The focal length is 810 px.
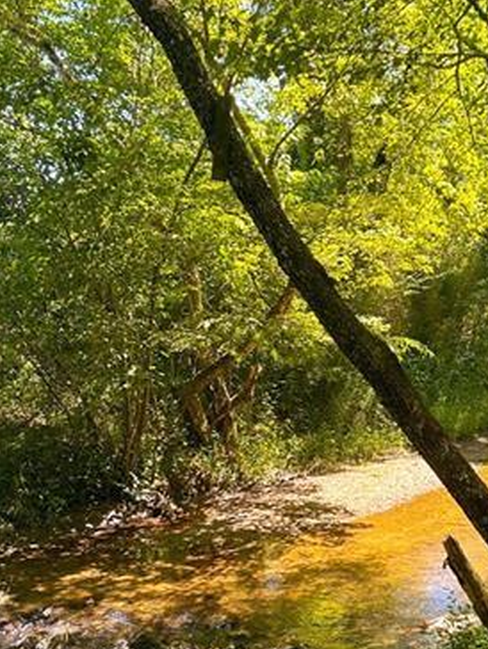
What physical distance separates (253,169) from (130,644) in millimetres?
4768

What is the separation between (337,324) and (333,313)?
0.06 metres

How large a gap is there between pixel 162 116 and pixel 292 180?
2040 mm

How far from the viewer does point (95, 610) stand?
7.93 m

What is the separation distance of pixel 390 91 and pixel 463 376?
39.2 ft

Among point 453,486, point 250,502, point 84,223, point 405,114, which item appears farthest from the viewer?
point 250,502

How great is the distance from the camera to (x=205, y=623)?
751 centimetres

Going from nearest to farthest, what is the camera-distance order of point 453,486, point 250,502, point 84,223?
point 453,486 → point 84,223 → point 250,502

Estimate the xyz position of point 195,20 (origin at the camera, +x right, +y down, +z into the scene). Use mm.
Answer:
(-540, -3549, 10028)

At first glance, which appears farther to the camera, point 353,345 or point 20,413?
point 20,413

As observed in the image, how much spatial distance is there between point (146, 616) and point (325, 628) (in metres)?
1.77

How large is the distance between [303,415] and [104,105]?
6784mm

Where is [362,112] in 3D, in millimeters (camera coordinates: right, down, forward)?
(1145, -2006, 7887)

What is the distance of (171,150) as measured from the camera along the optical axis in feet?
31.8

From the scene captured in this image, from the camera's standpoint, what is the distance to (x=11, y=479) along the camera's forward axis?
1066cm

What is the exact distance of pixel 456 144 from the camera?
346 inches

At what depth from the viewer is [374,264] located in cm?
1169

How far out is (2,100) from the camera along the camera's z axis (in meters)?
9.43

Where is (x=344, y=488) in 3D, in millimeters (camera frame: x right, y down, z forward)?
(1544, 2512, 12189)

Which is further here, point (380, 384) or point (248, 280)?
point (248, 280)

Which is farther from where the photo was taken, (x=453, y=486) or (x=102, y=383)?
(x=102, y=383)

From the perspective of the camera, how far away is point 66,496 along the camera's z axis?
35.9 ft

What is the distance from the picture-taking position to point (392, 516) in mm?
10689
